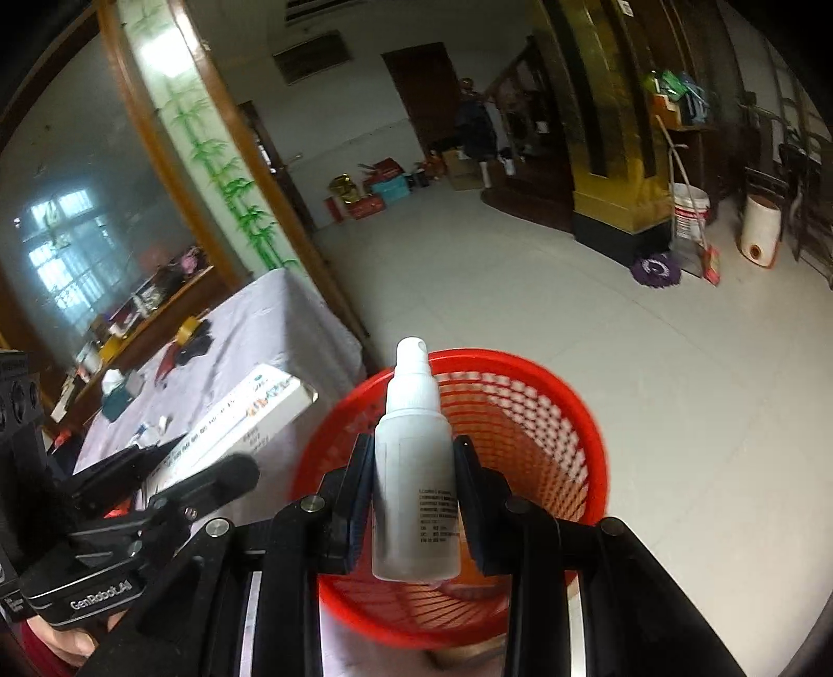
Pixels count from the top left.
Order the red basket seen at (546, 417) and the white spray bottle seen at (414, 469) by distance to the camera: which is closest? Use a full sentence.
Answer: Checking the red basket seen at (546, 417) against the white spray bottle seen at (414, 469), the one with less depth is the white spray bottle.
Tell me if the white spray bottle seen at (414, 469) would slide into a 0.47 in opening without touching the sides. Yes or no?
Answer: No.
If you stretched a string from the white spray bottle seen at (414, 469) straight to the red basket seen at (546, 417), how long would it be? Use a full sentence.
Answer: From the white spray bottle seen at (414, 469) to the red basket seen at (546, 417) it is 142 mm.
